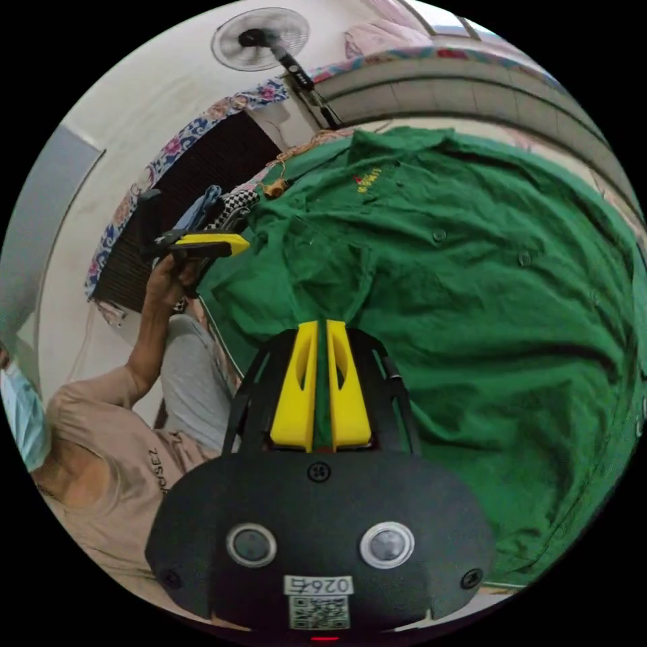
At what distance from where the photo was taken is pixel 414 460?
45 millimetres

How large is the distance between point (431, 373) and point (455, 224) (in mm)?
224

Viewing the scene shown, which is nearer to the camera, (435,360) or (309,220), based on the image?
(435,360)

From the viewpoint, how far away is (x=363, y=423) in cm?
6.3

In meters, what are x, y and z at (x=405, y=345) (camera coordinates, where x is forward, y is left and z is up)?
(0.228, -0.099, -0.023)

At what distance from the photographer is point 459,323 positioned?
0.656 feet

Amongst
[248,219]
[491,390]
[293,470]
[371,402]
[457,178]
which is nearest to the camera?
[293,470]

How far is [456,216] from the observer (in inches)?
8.96

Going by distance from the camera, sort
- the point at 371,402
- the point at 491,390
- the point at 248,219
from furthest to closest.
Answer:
the point at 248,219 → the point at 491,390 → the point at 371,402

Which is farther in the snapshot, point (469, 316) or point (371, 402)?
point (469, 316)

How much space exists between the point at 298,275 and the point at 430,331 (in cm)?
23.1

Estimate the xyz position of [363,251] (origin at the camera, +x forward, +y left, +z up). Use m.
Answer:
(0.276, -0.056, 0.116)

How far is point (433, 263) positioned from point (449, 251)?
0.034m

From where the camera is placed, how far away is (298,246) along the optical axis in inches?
13.70

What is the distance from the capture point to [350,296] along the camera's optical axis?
273mm

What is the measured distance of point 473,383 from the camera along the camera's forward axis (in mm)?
173

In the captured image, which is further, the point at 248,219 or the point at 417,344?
the point at 248,219

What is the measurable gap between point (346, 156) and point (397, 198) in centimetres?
35.5

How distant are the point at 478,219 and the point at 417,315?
20.0 cm

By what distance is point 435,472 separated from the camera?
1.62 inches

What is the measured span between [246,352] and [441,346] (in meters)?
0.334

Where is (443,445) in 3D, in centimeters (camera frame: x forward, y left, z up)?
(17.2, -13.7, -13.9)

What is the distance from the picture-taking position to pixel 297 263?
0.338m
